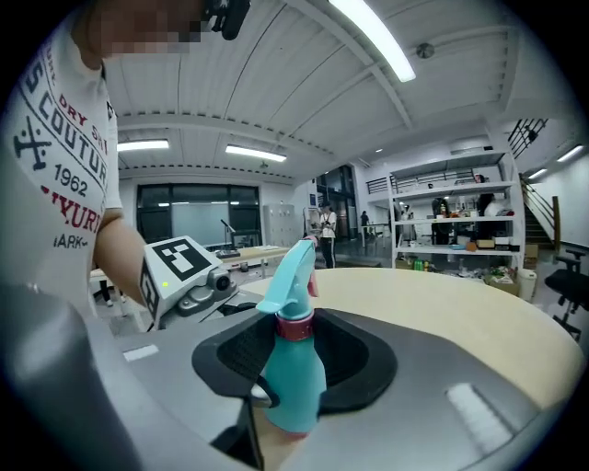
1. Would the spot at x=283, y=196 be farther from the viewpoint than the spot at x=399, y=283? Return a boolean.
true
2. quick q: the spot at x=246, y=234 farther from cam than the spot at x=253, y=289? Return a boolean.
true
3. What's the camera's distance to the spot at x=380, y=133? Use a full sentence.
The camera's distance to the spot at x=380, y=133 comes out to 2.14 meters.
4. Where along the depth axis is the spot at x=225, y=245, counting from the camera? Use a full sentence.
The range from the camera to the spot at x=225, y=245 is 3.81 meters.
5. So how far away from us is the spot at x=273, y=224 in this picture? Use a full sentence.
The spot at x=273, y=224 sits 3.82 meters from the camera.
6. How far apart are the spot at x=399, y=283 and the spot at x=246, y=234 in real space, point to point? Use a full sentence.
As the crow flies, the spot at x=399, y=283 to the spot at x=246, y=234 is 4.19 meters.
